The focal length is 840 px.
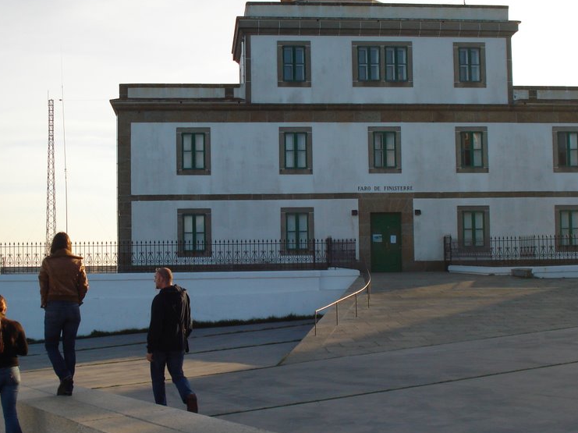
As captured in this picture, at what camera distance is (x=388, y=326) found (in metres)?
17.5

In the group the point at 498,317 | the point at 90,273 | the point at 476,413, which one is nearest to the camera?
the point at 476,413

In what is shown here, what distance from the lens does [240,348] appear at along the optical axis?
17.8m

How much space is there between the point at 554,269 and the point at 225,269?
1129 cm

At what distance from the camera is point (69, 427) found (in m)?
7.15

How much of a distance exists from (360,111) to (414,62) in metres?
2.89

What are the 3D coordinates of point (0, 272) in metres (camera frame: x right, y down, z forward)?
(-8.28, 1.61, 23.87)

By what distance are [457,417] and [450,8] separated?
26.8 meters

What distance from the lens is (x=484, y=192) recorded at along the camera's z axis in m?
32.9

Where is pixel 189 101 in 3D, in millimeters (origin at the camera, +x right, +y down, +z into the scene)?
(-3739, -4295, 31383)

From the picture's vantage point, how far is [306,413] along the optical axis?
9.39 metres

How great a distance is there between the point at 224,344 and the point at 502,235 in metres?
17.0

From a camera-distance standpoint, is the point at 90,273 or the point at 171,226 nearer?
the point at 90,273

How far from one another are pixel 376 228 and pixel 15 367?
82.1ft

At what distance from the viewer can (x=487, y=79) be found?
3328 cm

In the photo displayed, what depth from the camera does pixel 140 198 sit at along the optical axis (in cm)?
3113

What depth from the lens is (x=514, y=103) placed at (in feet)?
109

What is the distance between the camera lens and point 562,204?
110ft

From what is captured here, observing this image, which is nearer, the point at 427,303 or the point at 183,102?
the point at 427,303

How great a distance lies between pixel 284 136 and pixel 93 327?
1184cm

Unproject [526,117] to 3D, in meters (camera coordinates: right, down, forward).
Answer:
(9.30, -3.88, 33.36)

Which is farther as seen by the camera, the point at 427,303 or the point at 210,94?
the point at 210,94

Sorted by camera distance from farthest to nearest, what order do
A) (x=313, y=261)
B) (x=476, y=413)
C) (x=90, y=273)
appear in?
(x=313, y=261) → (x=90, y=273) → (x=476, y=413)
